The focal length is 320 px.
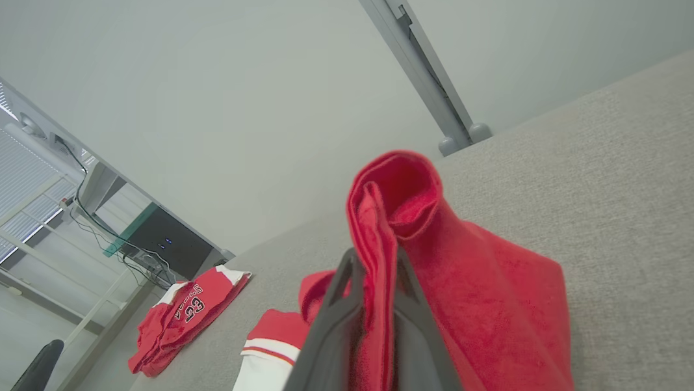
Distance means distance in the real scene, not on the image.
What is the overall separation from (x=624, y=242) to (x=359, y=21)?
588mm

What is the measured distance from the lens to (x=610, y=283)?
0.510 ft

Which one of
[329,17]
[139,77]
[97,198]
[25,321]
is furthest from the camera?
[25,321]

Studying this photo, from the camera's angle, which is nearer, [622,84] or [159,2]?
[622,84]

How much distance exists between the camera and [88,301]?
9.072 feet

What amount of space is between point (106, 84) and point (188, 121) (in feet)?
0.747

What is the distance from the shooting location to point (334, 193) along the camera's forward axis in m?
0.916

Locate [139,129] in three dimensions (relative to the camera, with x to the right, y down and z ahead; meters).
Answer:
(-0.594, -0.188, 0.969)

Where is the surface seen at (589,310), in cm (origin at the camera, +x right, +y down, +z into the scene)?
(12.7, 6.0, 15.3)

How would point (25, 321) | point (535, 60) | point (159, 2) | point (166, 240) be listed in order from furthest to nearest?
point (25, 321) > point (166, 240) > point (159, 2) > point (535, 60)

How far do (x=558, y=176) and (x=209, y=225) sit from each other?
117.3 centimetres

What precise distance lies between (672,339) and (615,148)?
0.499ft

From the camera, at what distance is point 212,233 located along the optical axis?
1.226 m

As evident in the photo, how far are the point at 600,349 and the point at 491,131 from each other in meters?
0.599

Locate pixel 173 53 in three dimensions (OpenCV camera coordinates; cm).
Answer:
(-39.4, -32.2, 78.2)

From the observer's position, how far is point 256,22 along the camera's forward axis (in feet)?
2.231

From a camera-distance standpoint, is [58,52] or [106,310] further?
[106,310]

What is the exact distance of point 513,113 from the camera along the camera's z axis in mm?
634

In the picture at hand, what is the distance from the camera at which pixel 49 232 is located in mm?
2692

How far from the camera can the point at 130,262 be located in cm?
226.4

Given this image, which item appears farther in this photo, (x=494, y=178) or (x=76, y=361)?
(x=76, y=361)

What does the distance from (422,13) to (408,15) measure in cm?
2.7

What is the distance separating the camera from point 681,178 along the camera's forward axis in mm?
172
